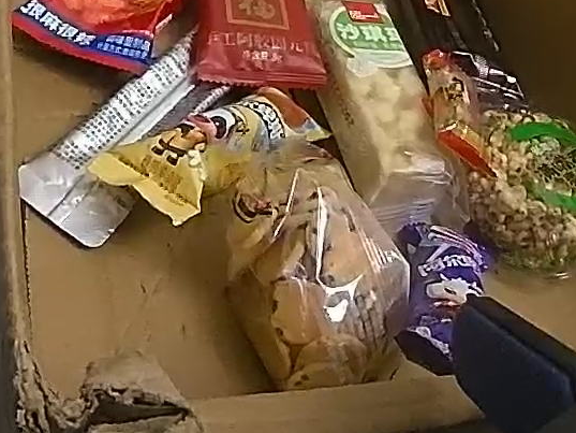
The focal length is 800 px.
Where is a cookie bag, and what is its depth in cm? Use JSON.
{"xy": [318, 284], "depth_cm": 24.0}
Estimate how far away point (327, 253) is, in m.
0.25
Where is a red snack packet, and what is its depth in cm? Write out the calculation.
Pixel: (252, 17)
Edge pixels: (197, 21), (312, 25)
Apparent size = sqrt((312 - 197)**2 + (25 - 21)**2) = 115 px
Real size ~ 5.3 cm
Depth = focal length * real size / apparent size = 800 * 5.3 / 115 = 36.9 cm
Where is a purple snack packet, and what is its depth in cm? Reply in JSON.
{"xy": [448, 264], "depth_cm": 26.4}
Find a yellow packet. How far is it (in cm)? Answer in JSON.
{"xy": [198, 157], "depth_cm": 26.8}
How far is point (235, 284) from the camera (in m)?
0.25
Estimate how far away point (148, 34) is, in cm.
33.9
